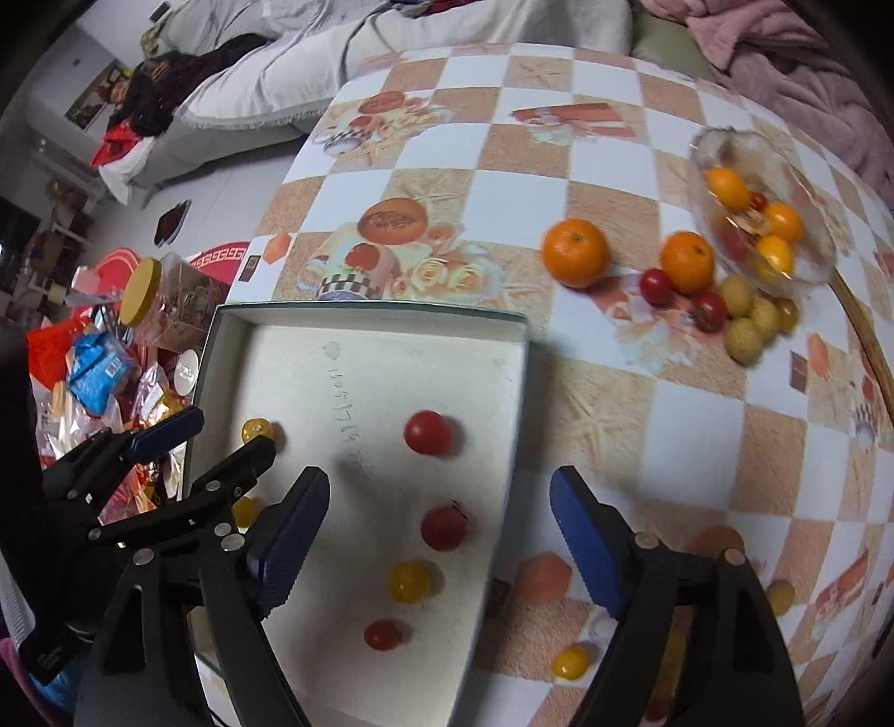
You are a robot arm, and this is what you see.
Question: Tell me how wide the red cherry tomato at x=426, y=433 is. In inches, please. Reply in plain English.
Answer: 0.9 inches or so.

Question: Report the depth value at the white tray. In inches, please. Reply in plain English.
Answer: Its depth is about 8.4 inches.

Question: What's the length of the vector from the red cherry tomato at x=426, y=433 to the white tray at x=293, y=364? In inches, please. Reply in plain English.
Answer: Roughly 4.3 inches.

Question: Camera-to-red cherry tomato at x=426, y=433 range? In inches, please. Reply in plain English.
Answer: Somewhere near 6.4 inches.

